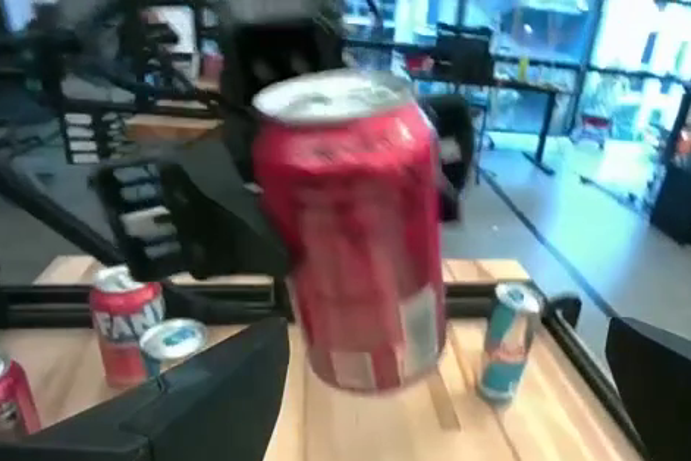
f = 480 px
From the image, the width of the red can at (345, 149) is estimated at 5.3 cm.
